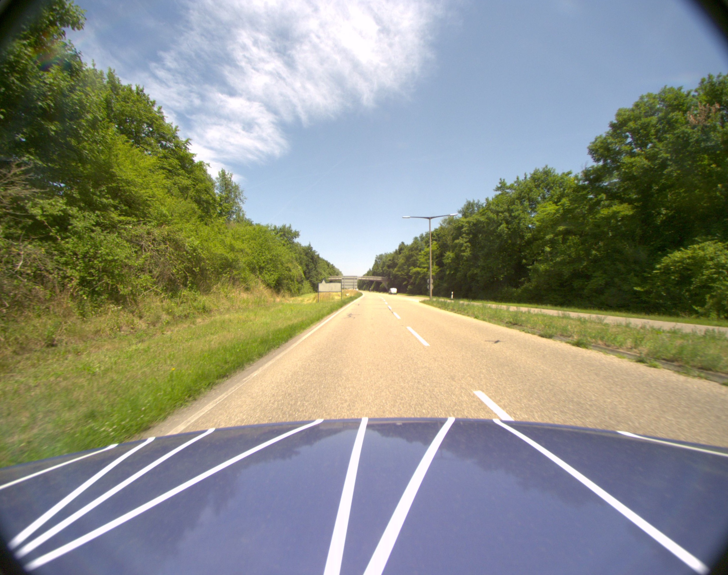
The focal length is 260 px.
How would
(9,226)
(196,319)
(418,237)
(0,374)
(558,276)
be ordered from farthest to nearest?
(418,237) → (558,276) → (196,319) → (9,226) → (0,374)

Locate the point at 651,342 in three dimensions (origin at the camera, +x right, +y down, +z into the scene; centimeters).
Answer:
(730, 132, 651)

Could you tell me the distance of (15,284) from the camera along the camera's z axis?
647cm

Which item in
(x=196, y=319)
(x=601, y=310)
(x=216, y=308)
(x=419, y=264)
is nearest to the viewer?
(x=196, y=319)

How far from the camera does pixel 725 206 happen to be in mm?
16131

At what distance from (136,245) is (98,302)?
3.50 meters

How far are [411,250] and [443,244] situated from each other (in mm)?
14459

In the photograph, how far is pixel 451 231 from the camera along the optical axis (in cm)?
4875

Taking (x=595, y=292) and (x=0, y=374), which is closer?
(x=0, y=374)

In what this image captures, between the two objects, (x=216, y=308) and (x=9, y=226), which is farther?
(x=216, y=308)

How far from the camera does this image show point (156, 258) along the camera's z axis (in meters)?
10.8

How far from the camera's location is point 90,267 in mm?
7741

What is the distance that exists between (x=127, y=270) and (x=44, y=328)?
345 cm

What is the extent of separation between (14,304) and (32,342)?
94 cm

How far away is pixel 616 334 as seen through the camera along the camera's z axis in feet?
25.3

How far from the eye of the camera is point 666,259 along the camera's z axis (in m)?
15.3

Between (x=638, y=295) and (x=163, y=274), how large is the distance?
2769cm

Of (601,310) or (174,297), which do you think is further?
(601,310)

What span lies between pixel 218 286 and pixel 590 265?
3103 cm

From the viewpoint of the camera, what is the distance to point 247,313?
15.4 metres

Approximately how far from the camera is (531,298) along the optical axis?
2773cm

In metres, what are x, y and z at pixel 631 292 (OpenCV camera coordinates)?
(18.34, 0.14, 17.61)

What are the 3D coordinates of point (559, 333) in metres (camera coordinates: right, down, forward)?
(5.65, 1.26, 7.45)
